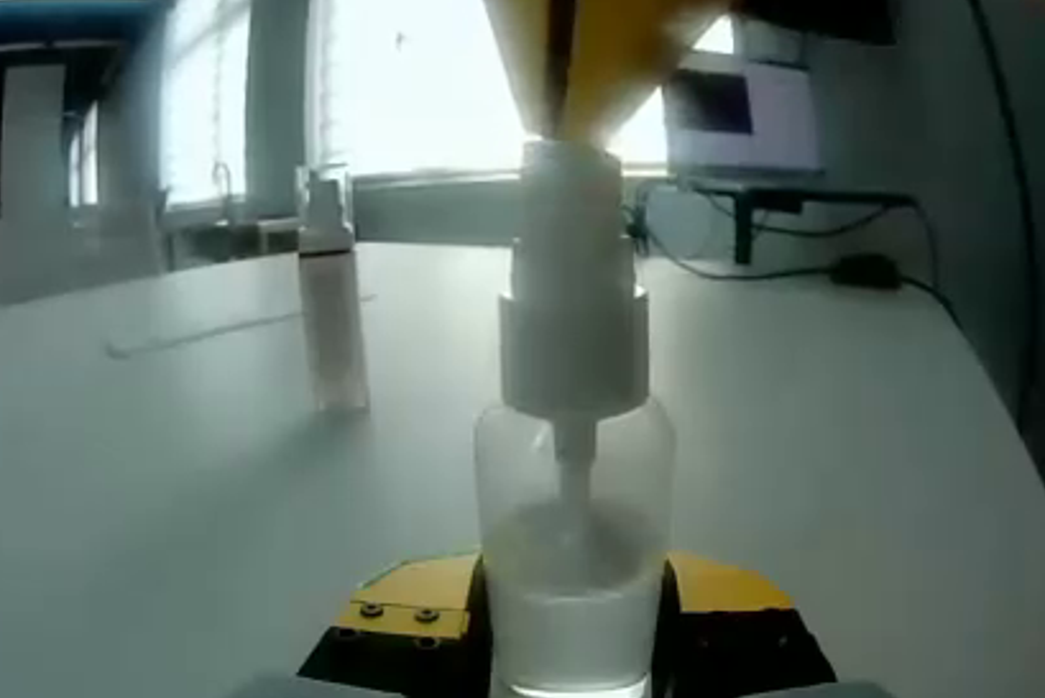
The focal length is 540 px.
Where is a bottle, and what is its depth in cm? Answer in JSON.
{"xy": [576, 453], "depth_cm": 7.6}
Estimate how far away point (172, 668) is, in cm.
8.8
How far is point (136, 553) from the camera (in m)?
0.129
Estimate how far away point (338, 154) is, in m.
1.956
